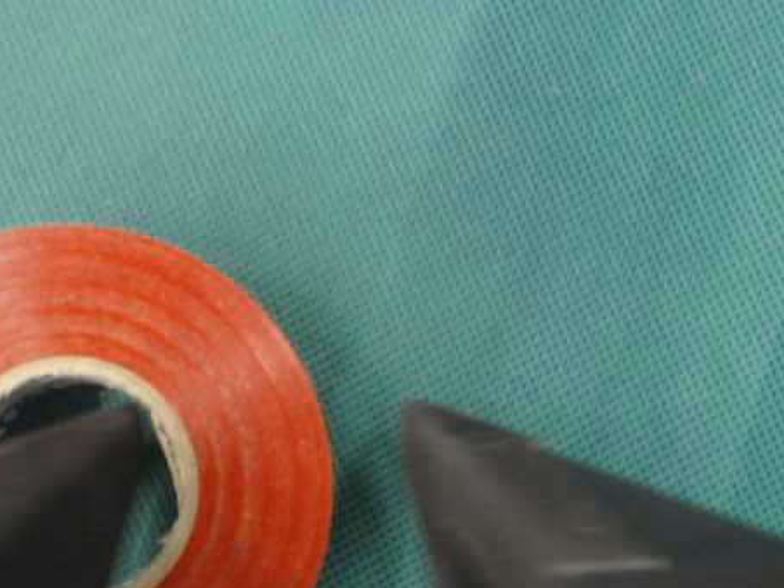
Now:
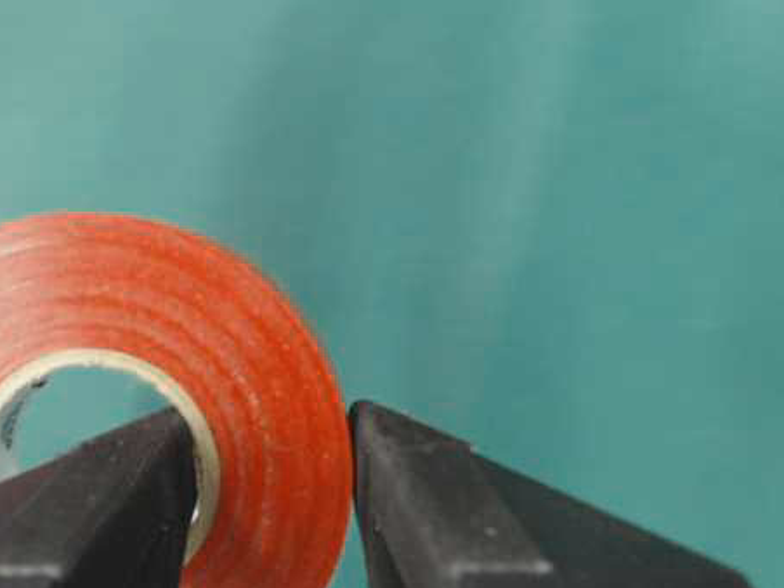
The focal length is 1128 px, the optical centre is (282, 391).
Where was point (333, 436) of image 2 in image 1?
moved
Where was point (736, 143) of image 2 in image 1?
out of view
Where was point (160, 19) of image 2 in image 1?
out of view
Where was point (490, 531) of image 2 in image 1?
on the gripper
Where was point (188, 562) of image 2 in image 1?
moved
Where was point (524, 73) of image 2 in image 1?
out of view
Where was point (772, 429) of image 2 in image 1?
out of view
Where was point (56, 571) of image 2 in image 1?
on the gripper
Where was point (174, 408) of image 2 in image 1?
moved
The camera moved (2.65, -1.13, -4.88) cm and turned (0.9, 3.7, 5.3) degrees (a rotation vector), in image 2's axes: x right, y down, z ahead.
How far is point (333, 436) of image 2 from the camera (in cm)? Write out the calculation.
Same point in image 1: it moved, so can't triangulate
Estimated depth ≈ 14.5 cm
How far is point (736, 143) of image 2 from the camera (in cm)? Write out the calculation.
Same point in image 1: out of view, so can't triangulate
Estimated depth ≈ 23.9 cm
